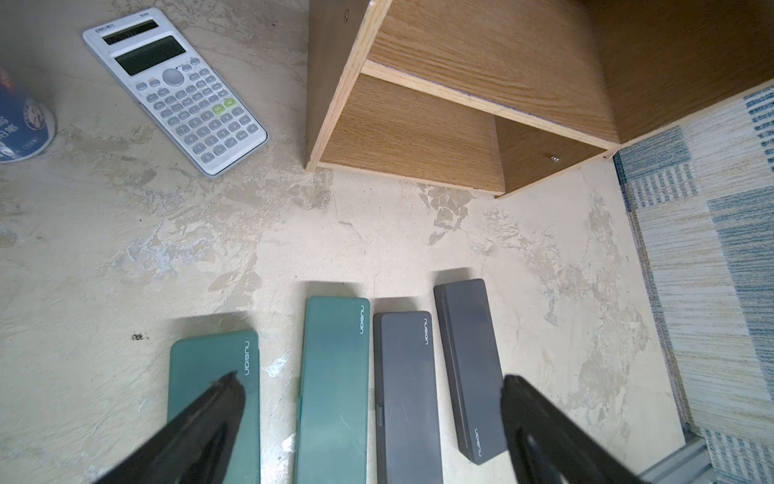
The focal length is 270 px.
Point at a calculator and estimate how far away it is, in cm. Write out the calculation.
Location: (175, 90)
Edge pixels: (146, 112), (204, 60)
Span in pixels = √((204 − 146)² + (112 − 60)²) = 78 px
Actual span ≈ 8.1 cm
Distance from the camera = focal length × actual span / span in pixels = 270 × 8.1 / 78 = 28.0 cm
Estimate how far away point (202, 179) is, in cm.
28.0
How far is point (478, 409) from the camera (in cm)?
32.2
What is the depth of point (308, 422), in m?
0.25
